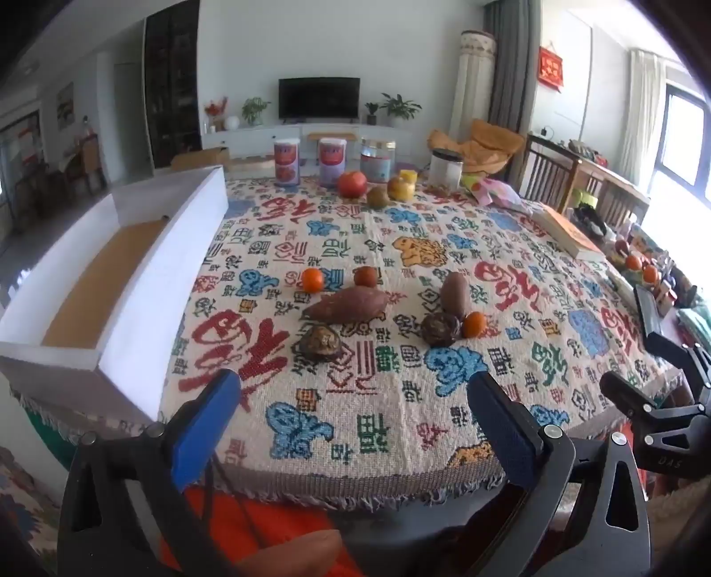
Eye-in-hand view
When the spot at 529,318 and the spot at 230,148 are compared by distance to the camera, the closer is the spot at 529,318.
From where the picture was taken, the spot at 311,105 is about 8 feet away.
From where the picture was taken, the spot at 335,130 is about 8 feet away.
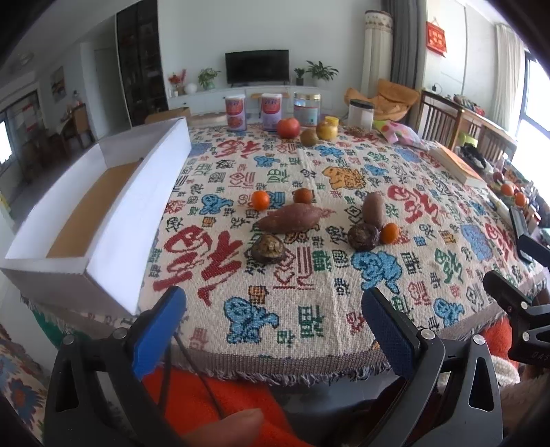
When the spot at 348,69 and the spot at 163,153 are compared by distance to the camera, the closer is the spot at 163,153.
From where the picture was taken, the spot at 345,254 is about 1 foot away.
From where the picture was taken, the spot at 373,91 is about 7 feet away.
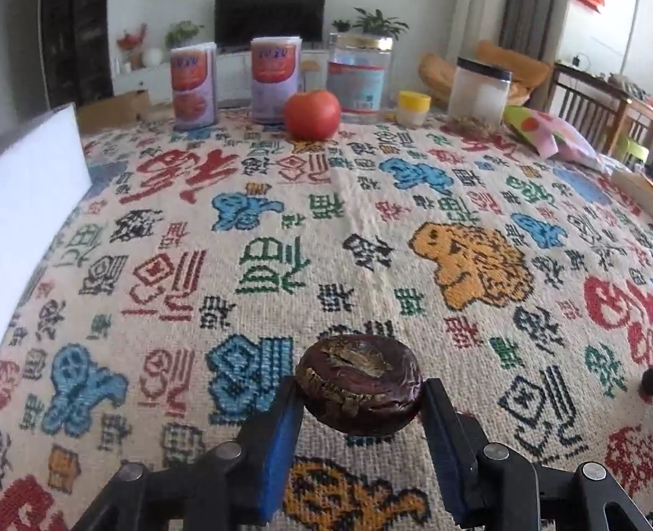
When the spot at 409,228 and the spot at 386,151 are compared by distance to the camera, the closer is the spot at 409,228.
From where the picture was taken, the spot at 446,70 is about 6 feet away.
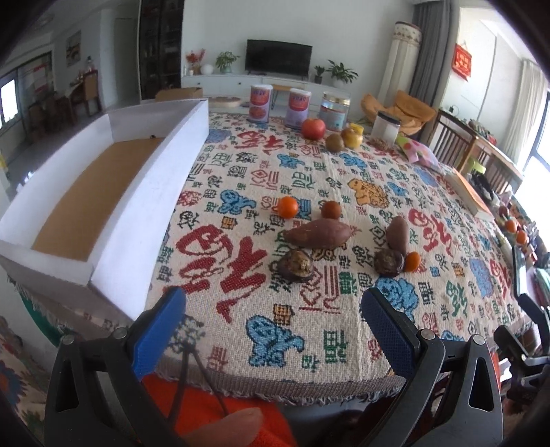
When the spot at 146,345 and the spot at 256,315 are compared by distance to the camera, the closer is the spot at 146,345.
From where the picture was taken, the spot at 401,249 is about 1 foot away.
